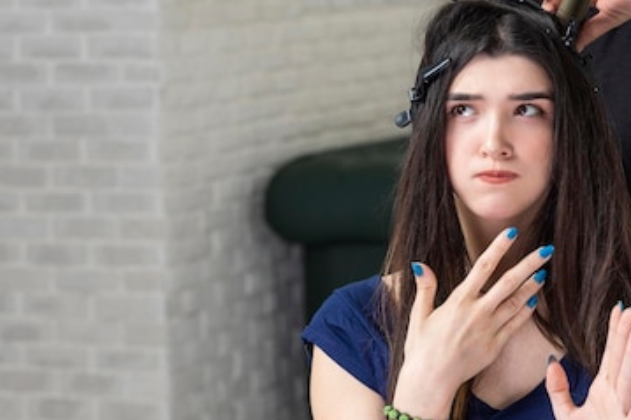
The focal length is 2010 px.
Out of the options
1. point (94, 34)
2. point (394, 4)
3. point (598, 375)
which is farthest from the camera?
point (394, 4)

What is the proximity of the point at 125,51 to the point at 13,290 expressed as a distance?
30.4 inches

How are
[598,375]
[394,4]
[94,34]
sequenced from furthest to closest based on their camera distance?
[394,4] > [94,34] > [598,375]

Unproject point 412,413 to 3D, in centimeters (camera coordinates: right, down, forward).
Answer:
(10, 21, 210)

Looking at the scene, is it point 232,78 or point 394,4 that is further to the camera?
point 394,4

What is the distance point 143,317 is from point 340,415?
135 inches

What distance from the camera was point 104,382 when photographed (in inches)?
223

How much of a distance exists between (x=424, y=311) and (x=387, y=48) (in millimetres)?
4830

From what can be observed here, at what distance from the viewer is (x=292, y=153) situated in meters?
6.22

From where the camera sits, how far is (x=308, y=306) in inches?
238

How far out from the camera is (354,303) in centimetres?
231

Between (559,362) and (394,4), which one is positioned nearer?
(559,362)

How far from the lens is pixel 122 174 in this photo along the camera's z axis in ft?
18.3

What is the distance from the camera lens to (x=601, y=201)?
2.25 m

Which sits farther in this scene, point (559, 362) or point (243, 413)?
point (243, 413)

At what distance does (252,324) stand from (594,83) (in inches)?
149

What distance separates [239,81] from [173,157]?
44cm

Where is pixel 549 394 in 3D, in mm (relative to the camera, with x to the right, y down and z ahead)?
(244, 192, 2091)

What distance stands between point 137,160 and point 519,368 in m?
3.39

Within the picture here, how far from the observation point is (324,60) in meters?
6.43

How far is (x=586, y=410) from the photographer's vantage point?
6.62 ft

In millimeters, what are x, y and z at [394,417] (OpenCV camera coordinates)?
(83, 217, 2100)

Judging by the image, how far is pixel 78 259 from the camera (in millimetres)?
5645
